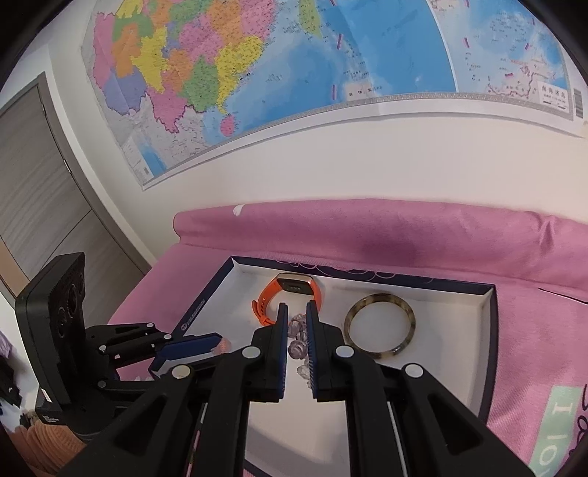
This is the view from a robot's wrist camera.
Tell me which of the beads seen at (297, 348) and point (325, 276) sits nearer to the lens.
Options: the beads seen at (297, 348) | point (325, 276)
=> the beads seen at (297, 348)
Looking at this photo, what's the depth of point (204, 305)?
Options: 0.16 m | 0.26 m
=> 0.26 m
Give me the depth of point (173, 299).
Options: 0.21 m | 0.77 m | 0.32 m | 0.50 m
=> 0.32 m
How do point (114, 238) and point (458, 166) compare, which is closer to the camera?
Options: point (458, 166) | point (114, 238)
=> point (458, 166)
Depth to point (459, 182), please.
Options: 0.17 m | 0.30 m
=> 0.17 m
What is the direct line distance between point (332, 431) and point (325, 276)?
Options: 0.14 m | 0.07 m | 0.03 m
=> 0.14 m
Could you estimate how far point (332, 431) is from the camera?
Options: 1.09 m | 0.26 m | 0.13 m | 0.53 m
=> 0.13 m
